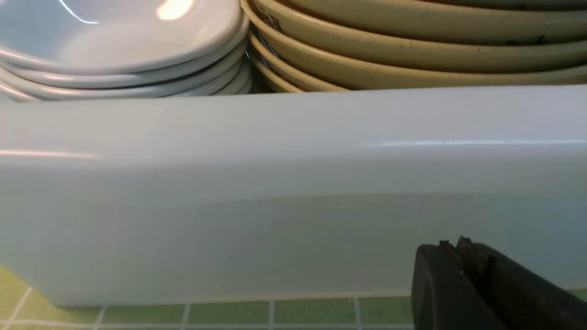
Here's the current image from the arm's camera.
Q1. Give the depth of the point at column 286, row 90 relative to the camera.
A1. ~24.6 cm

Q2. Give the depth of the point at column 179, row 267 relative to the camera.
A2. ~19.1 cm

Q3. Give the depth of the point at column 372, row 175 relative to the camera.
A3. ~14.5 cm

